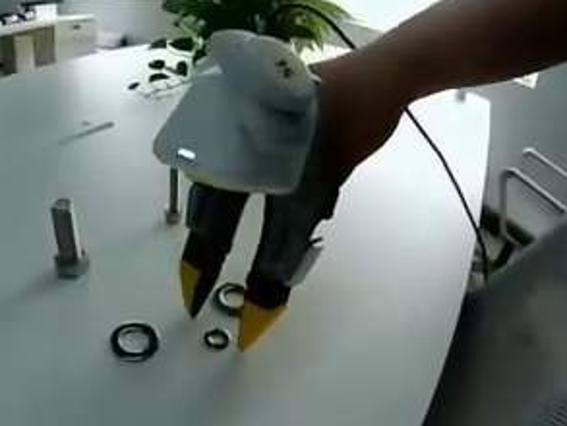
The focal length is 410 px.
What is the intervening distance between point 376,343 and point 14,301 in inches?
11.57

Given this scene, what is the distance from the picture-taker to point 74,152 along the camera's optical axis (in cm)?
51.9

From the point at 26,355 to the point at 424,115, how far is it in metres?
1.070

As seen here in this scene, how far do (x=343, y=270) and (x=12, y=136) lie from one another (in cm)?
54.9

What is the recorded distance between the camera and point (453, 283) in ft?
1.331

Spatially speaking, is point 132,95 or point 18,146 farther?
point 132,95

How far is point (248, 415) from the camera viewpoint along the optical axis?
233 millimetres

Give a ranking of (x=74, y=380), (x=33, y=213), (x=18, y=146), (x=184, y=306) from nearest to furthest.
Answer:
(x=74, y=380), (x=184, y=306), (x=33, y=213), (x=18, y=146)

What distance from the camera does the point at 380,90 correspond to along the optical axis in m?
0.238

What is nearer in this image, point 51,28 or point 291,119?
point 291,119

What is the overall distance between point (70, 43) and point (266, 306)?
3.069 metres

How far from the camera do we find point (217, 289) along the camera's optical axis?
1.069 feet

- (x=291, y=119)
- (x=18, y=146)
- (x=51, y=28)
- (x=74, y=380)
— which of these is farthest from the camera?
(x=51, y=28)

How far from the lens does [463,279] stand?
41.6cm

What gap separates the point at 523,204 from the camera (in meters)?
1.390

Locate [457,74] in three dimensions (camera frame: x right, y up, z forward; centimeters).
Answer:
(11.9, 9.3, 24.5)

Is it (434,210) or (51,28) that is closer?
(434,210)

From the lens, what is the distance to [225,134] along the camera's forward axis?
0.583 feet

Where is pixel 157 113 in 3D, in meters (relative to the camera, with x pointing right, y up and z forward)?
(-0.215, 0.184, 0.698)

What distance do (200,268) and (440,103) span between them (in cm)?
124.4

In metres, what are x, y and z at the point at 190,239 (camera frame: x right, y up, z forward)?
(-0.064, -0.018, 0.277)

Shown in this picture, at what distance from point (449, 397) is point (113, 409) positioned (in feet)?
0.839

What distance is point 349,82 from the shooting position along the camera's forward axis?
0.775 ft
